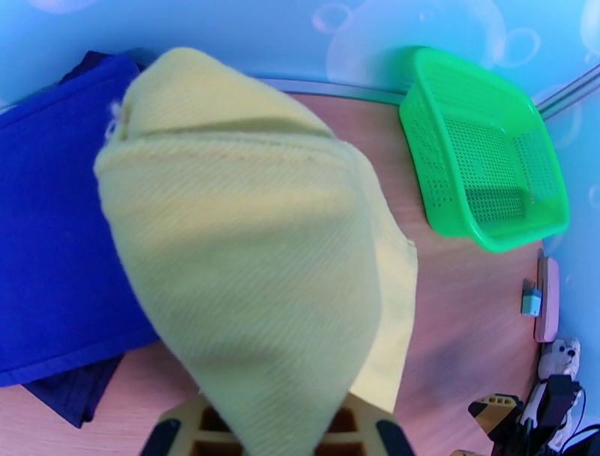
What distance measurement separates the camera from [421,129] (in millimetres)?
338

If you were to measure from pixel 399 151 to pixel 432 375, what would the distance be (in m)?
0.290

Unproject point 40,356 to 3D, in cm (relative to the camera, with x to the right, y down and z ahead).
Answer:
(-20.5, 10.7, 18.8)

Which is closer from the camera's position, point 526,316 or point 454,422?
point 454,422

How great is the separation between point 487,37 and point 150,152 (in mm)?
465

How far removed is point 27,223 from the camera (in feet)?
0.650

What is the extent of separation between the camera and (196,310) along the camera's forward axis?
66 mm

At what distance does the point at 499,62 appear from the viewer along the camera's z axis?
347 millimetres

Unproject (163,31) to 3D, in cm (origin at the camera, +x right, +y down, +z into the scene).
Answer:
(-12.8, -21.5, 27.1)

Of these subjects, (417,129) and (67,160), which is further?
(417,129)

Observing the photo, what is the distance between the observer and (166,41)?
0.286m

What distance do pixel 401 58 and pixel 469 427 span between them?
54.2cm

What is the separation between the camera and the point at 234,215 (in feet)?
0.231

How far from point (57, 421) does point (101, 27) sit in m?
0.414

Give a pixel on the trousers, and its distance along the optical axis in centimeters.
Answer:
(247, 247), 7.0 centimeters

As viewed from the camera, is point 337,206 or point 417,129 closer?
point 337,206

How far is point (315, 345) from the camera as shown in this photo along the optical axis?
66 mm

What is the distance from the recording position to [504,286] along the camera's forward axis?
393 millimetres
